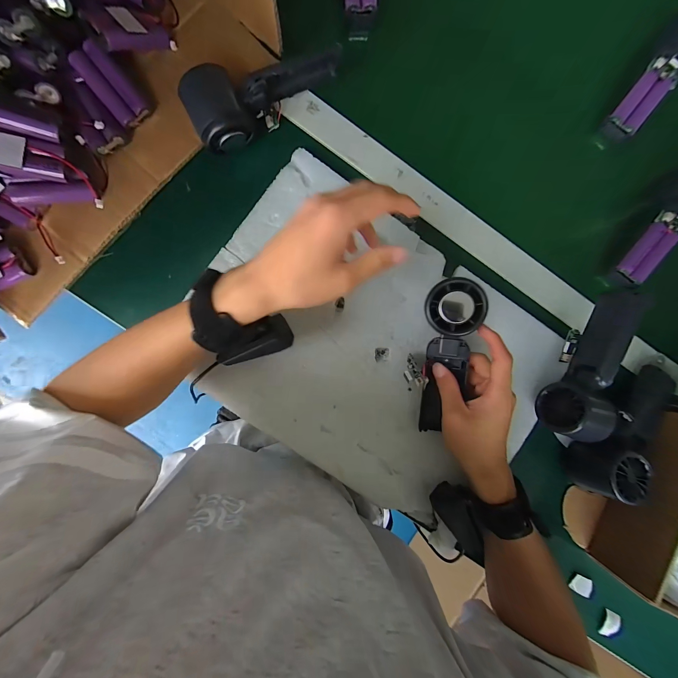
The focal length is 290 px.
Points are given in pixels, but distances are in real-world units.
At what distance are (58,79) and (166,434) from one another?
41.21 inches

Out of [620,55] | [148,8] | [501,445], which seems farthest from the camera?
[620,55]

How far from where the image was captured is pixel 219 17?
12.58 inches

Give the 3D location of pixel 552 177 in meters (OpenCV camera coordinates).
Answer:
(0.265, -0.200, 0.359)

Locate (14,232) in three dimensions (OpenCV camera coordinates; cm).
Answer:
(-34.0, -11.1, 30.4)

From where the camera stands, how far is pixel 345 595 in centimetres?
21.4

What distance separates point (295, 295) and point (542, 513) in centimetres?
42.3

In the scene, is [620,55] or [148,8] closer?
[148,8]

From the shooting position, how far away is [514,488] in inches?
11.28

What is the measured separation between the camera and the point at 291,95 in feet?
1.049

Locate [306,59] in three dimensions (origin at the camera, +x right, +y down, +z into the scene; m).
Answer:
(-0.032, -0.274, 0.285)

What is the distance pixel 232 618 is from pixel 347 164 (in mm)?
400

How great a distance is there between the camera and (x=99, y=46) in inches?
10.96

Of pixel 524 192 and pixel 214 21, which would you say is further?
pixel 524 192

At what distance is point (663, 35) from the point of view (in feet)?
1.102

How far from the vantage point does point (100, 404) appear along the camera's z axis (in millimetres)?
241

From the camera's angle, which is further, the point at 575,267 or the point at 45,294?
the point at 575,267

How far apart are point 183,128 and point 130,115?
49 mm

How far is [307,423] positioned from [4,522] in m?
0.220

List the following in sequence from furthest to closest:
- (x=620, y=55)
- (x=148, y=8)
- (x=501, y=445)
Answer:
1. (x=620, y=55)
2. (x=148, y=8)
3. (x=501, y=445)

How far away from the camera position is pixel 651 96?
345 millimetres

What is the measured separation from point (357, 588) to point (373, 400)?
0.165 m

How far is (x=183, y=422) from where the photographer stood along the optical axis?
110.2 cm
